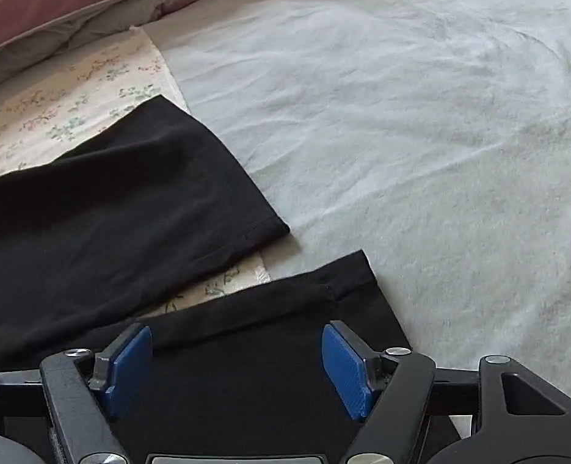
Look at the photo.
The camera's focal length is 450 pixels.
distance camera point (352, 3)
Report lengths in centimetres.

The scene depth at point (352, 3) is 48 centimeters.

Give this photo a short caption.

Gripper over dark clothing on a bed

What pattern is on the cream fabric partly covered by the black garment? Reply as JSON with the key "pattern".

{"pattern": "floral"}

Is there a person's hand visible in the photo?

No

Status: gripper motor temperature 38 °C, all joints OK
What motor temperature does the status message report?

The gripper motor temperature is 38 °C.

